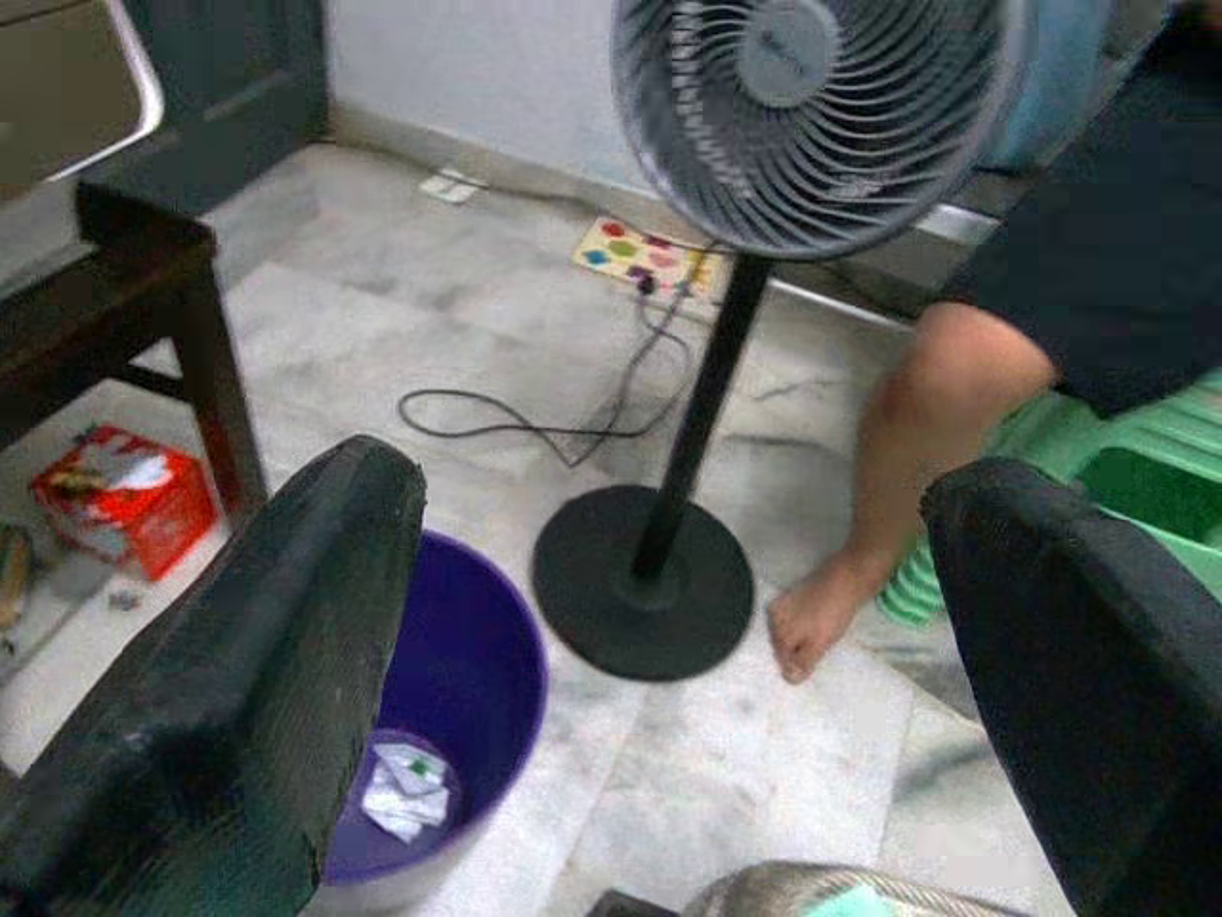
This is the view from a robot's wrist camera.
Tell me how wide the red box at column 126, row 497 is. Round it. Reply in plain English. Roughly 16 centimetres.
